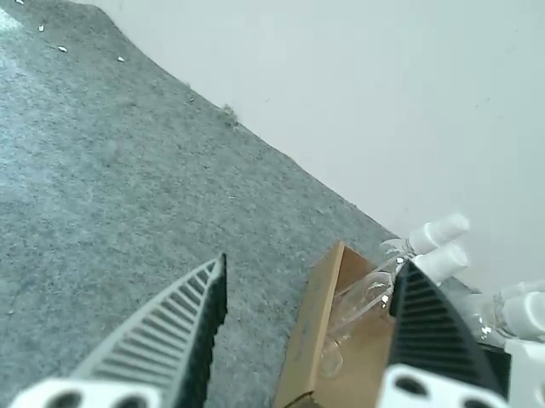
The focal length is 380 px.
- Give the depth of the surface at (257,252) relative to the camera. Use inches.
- Approx. 14.2 in.
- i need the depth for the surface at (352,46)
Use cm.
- Approx. 44.6 cm.
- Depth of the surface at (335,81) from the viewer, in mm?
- Approx. 468 mm.
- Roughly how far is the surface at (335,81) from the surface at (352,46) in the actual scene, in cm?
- Approx. 4.2 cm.
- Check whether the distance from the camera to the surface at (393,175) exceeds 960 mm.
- No.
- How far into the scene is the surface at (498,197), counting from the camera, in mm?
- Approx. 449 mm.
